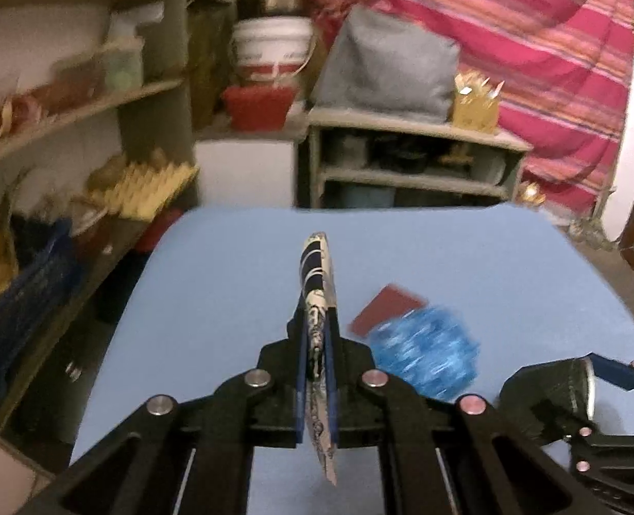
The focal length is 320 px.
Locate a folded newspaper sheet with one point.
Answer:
(317,297)

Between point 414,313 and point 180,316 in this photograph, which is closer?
point 414,313

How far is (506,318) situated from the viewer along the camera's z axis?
0.339 m

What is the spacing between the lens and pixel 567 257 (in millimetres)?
435

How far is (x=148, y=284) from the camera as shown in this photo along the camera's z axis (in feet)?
1.253

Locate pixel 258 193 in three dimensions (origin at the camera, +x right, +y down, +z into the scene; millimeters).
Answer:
(-182, -197, 963)

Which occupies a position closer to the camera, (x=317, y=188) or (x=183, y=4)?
(x=183, y=4)

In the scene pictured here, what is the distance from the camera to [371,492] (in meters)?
0.196

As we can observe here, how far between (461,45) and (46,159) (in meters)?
1.502

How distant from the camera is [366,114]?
99.9 centimetres

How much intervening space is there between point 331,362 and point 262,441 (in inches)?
1.22

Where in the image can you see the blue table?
(220,282)

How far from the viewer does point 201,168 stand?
0.916 m

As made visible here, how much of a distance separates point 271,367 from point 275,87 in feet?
3.471

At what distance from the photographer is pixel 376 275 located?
40.6 cm

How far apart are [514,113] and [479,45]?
357 millimetres

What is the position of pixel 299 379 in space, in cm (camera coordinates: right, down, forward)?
(-0.5, 3.3, 8.2)

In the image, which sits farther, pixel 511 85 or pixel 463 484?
pixel 511 85

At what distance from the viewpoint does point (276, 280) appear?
1.300ft
